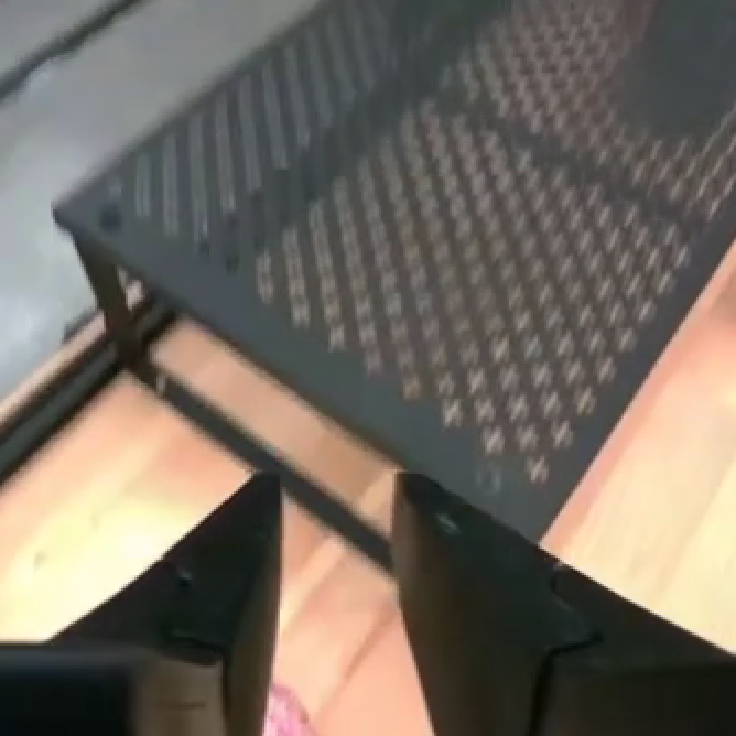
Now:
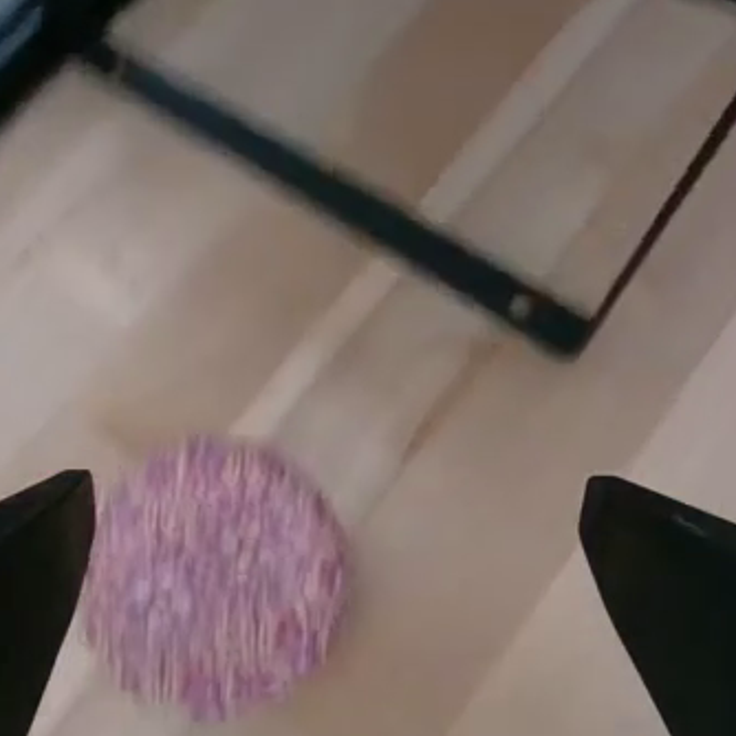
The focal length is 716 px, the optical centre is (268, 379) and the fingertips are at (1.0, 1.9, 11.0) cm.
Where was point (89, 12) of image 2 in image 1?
[141, 343]
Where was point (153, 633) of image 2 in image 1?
out of view
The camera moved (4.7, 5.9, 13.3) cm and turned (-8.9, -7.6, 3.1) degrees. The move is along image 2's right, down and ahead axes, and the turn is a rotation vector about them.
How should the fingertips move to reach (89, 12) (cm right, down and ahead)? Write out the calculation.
Match in image 1: (141, 343)
Lens distortion: small
With the camera's turn undone = (141, 343) rotated by (8.9, 7.6, -3.1) degrees = (231, 235)
Parallax in y = 235 − 12 = 223 px
Pixels from centre = 235 − 379 = -144 px
Depth = (focal length × move down − pixels from centre × move ahead) / parallax = (716 × 5.9 − (-144) × 13.3) / 223 = (4224.4 − (-1915.2)) / 223 = 6139.6 / 223 = 27.5 cm
Right of the camera ≈ -7.0 cm
Down from the camera ≈ -14.3 cm
Offset = (right, down, depth) − fingertips = (-7.0, -14.3, 27.5) − (1.0, 1.9, 11.0) = (-8.0, -16.2, 16.5) cm
Would the fingertips close on that exact spot? no
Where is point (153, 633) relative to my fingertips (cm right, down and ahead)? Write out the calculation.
Match in image 1: out of view, so can't triangulate
Estimated depth ≈ 15.6 cm
Right of the camera = (x − centre x) × depth / focal length = (153 − 268) × 15.6 / 716 = -2.5 cm
Down from the camera = (y − centre y) × depth / focal length = (633 − 379) × 15.6 / 716 = 5.5 cm
Offset = (right, down, depth) − fingertips = (-2.5, 5.5, 15.6) − (1.0, 1.9, 11.0) = (-3.5, 3.6, 4.6) cm
Would the fingertips close on that exact spot? no
